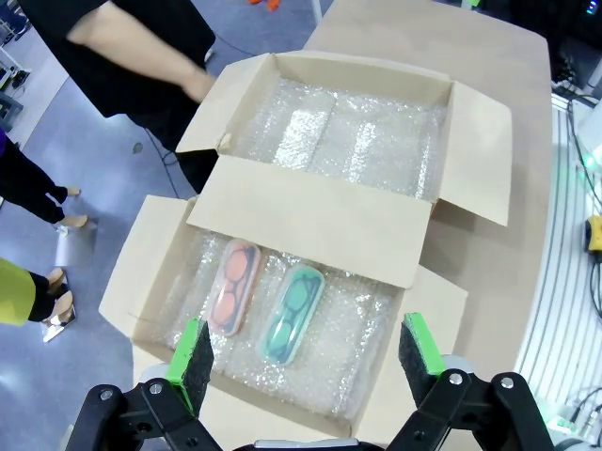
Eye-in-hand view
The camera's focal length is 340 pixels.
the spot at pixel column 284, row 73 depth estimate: 0.659 meters
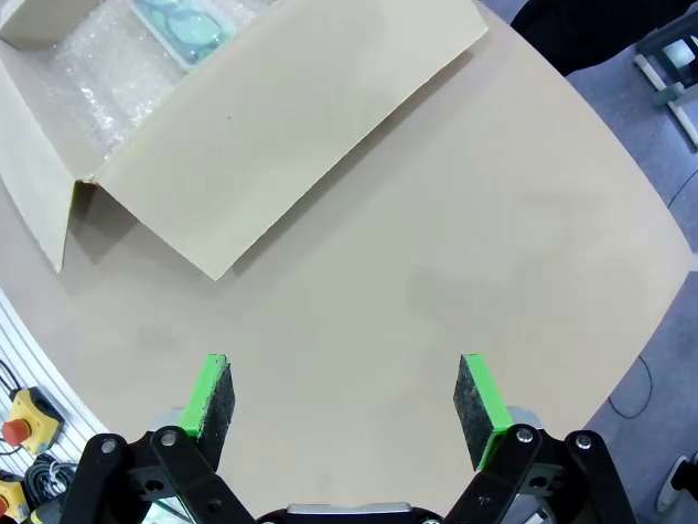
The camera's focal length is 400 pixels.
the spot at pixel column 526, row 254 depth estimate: 0.341 meters
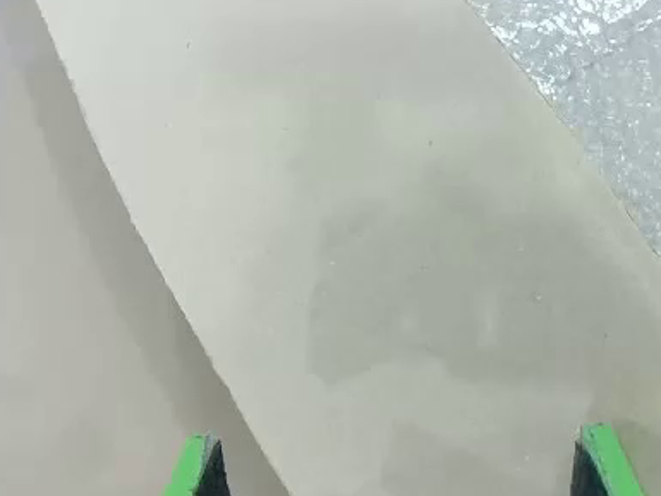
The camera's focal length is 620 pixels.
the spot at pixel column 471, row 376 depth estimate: 0.156 meters
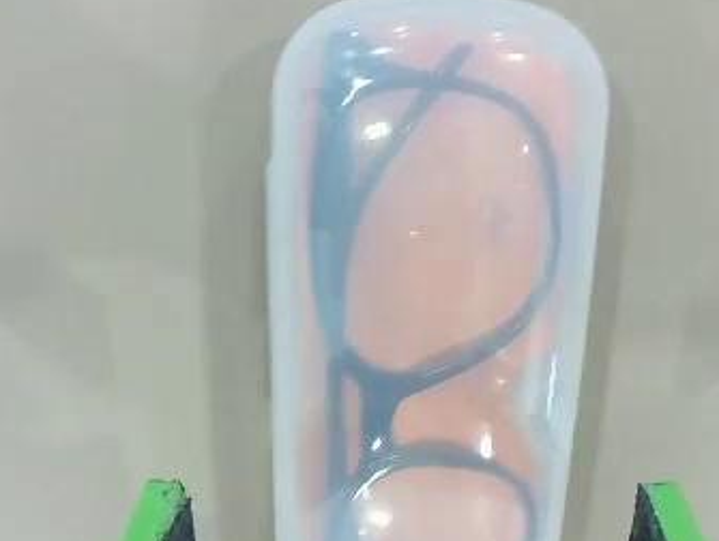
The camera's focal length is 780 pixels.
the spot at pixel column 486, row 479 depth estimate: 0.176 meters
